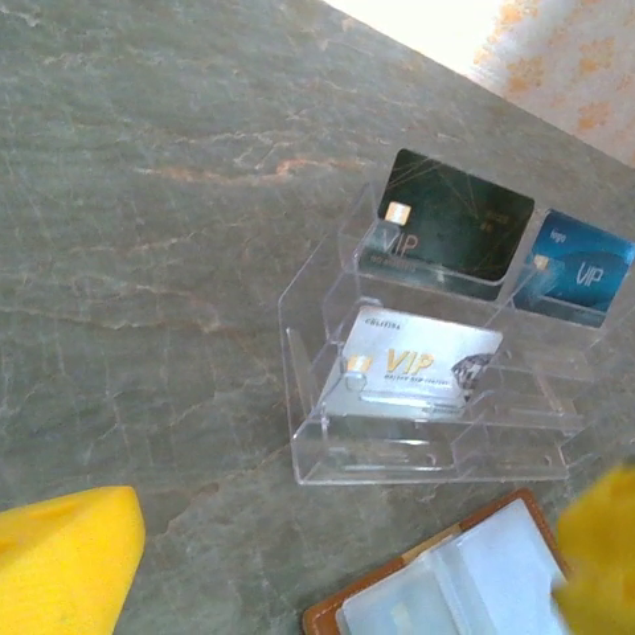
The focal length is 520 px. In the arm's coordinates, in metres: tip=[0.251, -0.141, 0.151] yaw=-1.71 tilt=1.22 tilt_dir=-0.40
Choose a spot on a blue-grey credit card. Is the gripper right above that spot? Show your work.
Blue-grey credit card: pixel (593, 258)
Where the gripper would land: (171, 625)
Gap right in the picture ~ 0.165 m
Gap up in the picture ~ 0.187 m
Picture right, in the arm's axes = (cos(yaw), sin(yaw)) = (cos(-1.71), sin(-1.71)) = (-0.139, -0.990)
Picture up, in the arm's axes = (-sin(yaw), cos(yaw)) = (0.990, -0.139)
Move = gap right * picture right + gap up * picture up = 0.165 * (-0.139, -0.990) + 0.187 * (0.990, -0.139) = (0.162, -0.189) m
Target = tip + move = (0.251, -0.141) + (0.162, -0.189) = (0.413, -0.330) m
Distance to move = sqrt(0.162**2 + (-0.189)**2) = 0.249 m
Lined up (within 0.02 m)? 0.249 >= 0.02, so no
